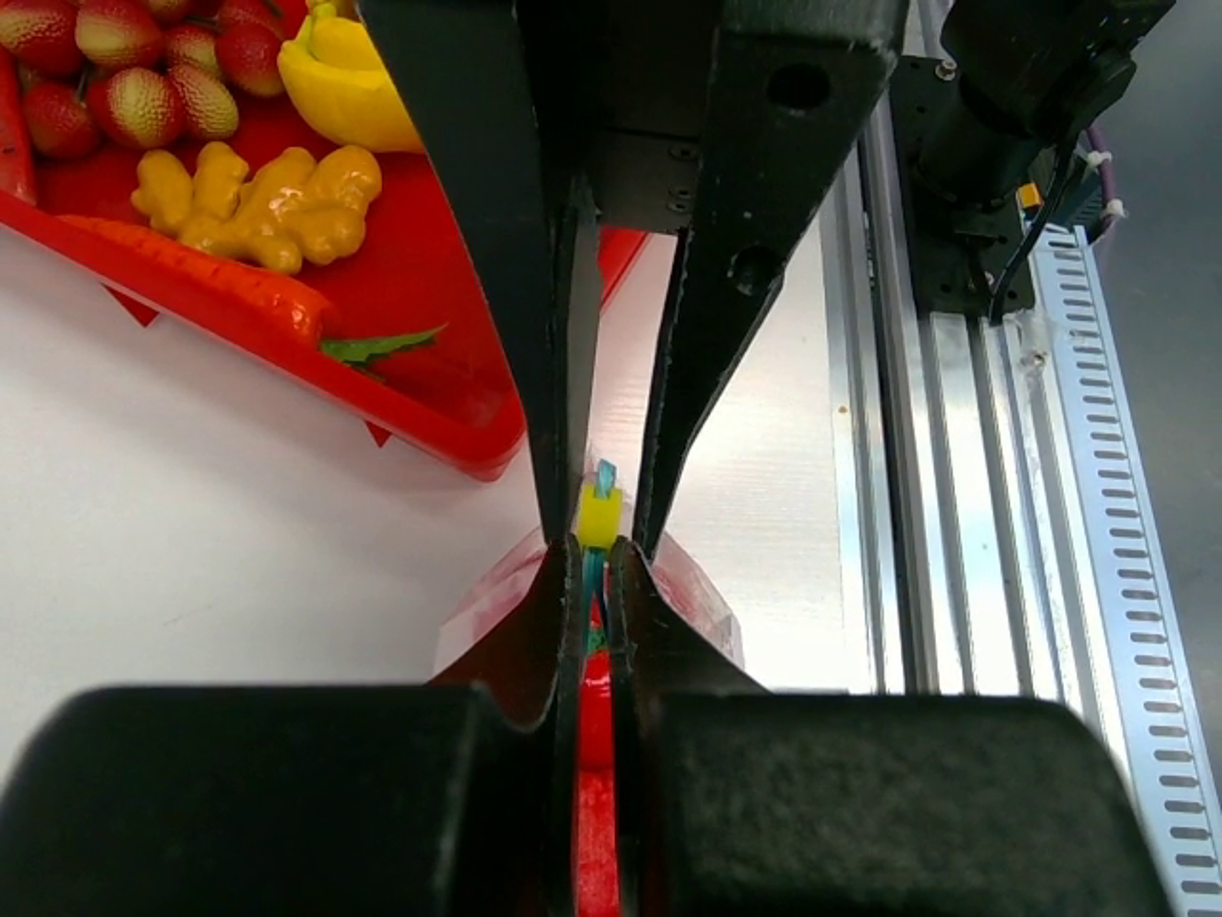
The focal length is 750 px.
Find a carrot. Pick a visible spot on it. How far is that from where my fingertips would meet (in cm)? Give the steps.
Where the fingertips would meet: at (604, 562), depth ≈ 14.9 cm
Carrot: at (291, 306), depth ≈ 35.3 cm
Ahead = object depth − fingertip depth = 35.3 − 14.9 = 20.4 cm
Right of the fingertips ≈ -15.2 cm
Down from the fingertips ≈ -9.5 cm
Total distance = √(ahead² + right² + down²) = √(20.4² + (-15.2)² + (-9.5)²) = 27.2 cm
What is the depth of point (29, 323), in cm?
39.0
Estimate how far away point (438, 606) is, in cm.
35.1
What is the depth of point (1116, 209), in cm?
46.6
